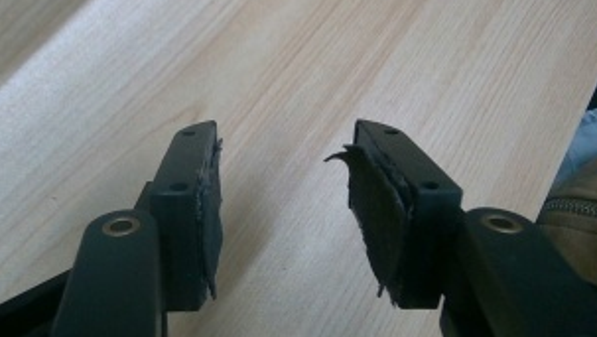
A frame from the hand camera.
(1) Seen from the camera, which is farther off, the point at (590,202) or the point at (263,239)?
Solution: point at (590,202)
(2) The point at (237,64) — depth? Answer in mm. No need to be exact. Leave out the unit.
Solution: 145
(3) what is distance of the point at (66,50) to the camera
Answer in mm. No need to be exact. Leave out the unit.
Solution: 127
